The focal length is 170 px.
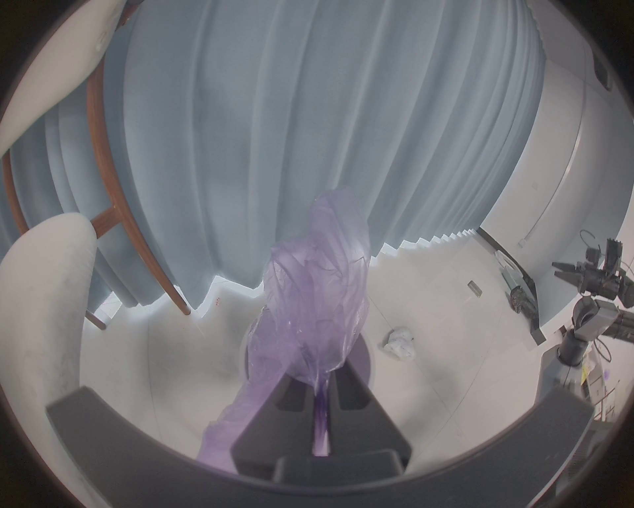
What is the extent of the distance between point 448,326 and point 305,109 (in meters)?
0.971

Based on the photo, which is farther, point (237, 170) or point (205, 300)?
point (205, 300)

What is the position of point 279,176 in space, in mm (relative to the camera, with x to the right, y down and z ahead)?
(-102, -214, 442)

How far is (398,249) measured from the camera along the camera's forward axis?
3.269 feet

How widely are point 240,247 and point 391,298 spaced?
627 mm

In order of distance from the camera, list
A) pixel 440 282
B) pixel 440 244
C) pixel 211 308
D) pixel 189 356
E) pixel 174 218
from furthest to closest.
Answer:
pixel 440 244
pixel 440 282
pixel 211 308
pixel 189 356
pixel 174 218

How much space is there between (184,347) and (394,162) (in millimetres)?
920

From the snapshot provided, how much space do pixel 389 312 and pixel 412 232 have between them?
1.887 feet

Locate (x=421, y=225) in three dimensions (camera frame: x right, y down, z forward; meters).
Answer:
(0.635, -0.177, 0.935)

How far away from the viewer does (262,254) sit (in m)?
0.518

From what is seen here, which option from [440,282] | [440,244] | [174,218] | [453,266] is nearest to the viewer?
[174,218]

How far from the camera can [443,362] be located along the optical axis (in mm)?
503

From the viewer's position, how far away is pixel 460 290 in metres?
0.841

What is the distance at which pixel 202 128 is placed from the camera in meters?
0.261

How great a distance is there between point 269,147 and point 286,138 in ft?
0.270

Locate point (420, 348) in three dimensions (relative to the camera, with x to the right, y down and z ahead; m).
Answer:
(0.396, 0.357, 0.541)

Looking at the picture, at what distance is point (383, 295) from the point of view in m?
0.699

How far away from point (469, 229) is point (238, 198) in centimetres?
225.3

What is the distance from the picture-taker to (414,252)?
101.3cm

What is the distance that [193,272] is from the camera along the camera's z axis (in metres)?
0.415

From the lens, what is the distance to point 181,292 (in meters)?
0.405

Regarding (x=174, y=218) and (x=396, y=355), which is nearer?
(x=174, y=218)
